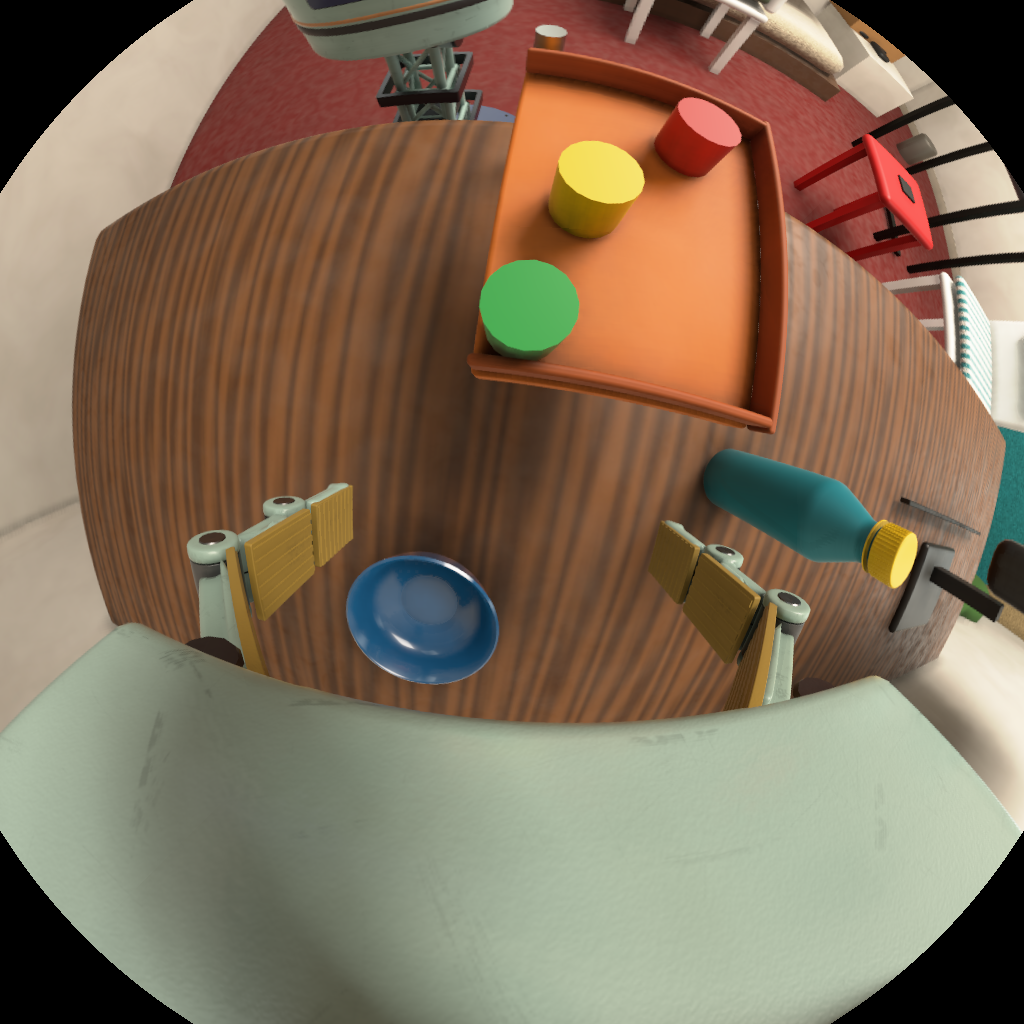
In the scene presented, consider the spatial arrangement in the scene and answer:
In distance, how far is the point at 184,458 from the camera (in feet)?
0.917

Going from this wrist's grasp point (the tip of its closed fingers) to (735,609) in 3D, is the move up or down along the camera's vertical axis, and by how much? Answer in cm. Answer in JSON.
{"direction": "down", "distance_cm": 2.9}

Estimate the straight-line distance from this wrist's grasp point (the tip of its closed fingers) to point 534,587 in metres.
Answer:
0.143

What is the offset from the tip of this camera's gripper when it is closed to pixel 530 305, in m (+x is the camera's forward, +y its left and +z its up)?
(-0.091, -0.009, 0.079)

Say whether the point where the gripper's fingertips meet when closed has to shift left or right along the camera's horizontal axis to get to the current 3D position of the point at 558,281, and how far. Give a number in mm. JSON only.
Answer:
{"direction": "right", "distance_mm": 19}

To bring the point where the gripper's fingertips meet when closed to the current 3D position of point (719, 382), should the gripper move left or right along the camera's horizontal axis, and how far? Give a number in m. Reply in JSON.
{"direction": "right", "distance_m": 0.104}

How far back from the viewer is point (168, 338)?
23.9 centimetres

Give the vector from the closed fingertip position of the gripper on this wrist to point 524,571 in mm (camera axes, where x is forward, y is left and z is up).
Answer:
(123, -14, -43)

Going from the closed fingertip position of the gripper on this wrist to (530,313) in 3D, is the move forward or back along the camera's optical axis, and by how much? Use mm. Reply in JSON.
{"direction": "back", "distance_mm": 90}

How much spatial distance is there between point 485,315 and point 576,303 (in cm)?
3.1

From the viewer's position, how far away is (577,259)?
0.433 feet

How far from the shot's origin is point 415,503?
0.991ft

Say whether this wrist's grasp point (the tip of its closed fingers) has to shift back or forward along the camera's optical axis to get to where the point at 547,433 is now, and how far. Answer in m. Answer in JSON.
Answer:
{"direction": "forward", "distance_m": 0.088}

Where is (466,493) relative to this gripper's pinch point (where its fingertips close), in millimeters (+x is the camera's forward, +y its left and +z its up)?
(101, 35, 25)

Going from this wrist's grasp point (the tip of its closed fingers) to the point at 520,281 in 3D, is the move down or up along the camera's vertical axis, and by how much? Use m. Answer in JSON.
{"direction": "up", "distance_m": 0.088}

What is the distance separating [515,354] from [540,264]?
0.035 metres

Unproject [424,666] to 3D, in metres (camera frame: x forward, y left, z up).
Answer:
(0.312, 0.082, -0.144)

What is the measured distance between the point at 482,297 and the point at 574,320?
3.2 centimetres

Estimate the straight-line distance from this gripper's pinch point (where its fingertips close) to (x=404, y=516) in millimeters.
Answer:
138

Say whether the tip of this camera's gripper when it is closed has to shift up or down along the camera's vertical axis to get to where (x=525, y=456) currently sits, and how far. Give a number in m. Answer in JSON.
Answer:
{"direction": "up", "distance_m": 0.055}
